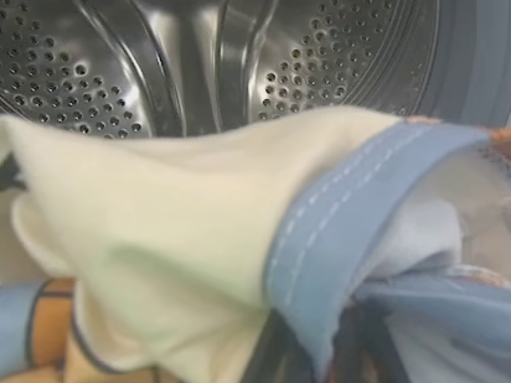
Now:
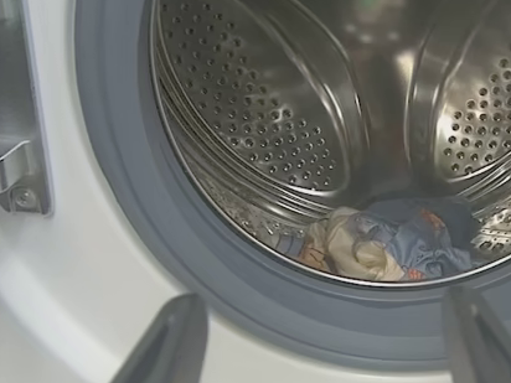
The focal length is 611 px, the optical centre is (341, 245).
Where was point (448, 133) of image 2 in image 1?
[262, 96]
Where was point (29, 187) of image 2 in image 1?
out of view
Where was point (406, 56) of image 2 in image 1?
[209, 12]
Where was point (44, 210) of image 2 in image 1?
out of view
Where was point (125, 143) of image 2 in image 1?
out of view
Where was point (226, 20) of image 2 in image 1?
out of view
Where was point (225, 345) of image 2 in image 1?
out of view
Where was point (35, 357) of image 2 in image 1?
out of view
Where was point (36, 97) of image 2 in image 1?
out of view
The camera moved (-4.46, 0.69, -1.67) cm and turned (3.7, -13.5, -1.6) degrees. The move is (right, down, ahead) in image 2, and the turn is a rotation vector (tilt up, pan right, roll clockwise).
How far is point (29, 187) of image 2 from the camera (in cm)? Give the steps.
Match in image 1: out of view, so can't triangulate
Depth by eye ~ 30.8 cm
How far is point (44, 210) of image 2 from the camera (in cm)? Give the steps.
Match in image 1: out of view, so can't triangulate
Depth by eye ~ 31.5 cm
